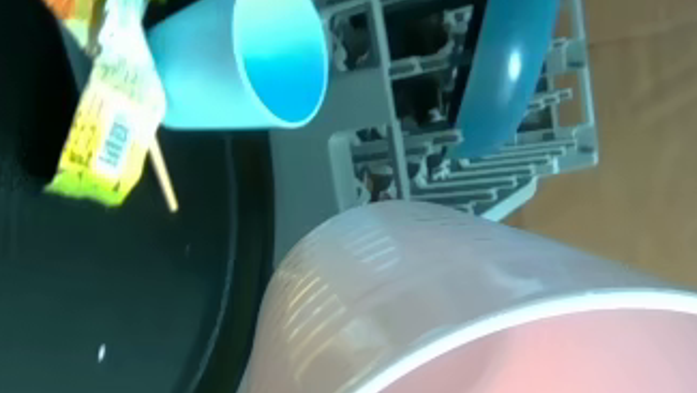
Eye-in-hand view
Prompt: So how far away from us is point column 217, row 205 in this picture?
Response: About 0.416 m.

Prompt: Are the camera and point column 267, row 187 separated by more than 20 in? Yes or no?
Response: no

